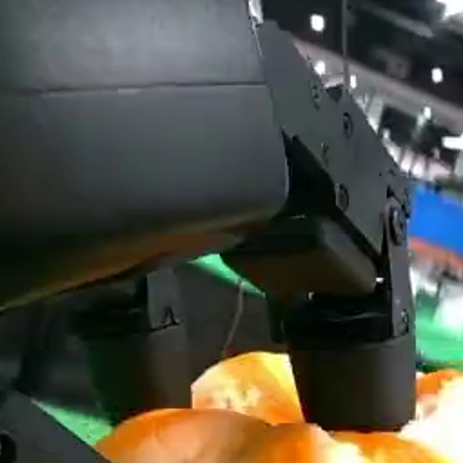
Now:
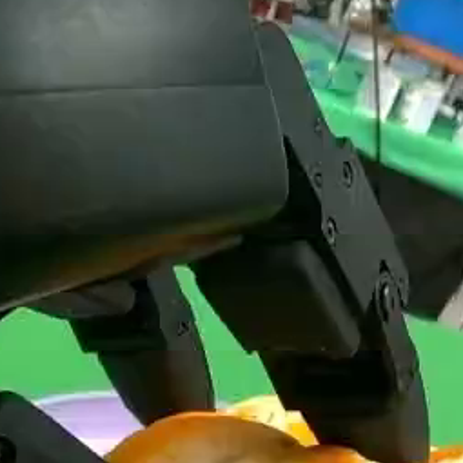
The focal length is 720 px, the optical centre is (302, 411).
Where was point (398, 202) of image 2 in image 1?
hidden
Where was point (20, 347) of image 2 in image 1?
out of view
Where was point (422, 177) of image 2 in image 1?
hidden
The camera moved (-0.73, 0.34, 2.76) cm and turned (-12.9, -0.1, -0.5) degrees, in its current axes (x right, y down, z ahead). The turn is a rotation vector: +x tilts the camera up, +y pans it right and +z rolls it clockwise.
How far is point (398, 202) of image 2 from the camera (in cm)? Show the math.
In image 1: hidden, so can't triangulate
Estimated depth: about 97.1 cm
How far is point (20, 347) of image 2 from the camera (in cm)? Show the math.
In image 1: out of view, so can't triangulate
Estimated depth: about 34.3 cm
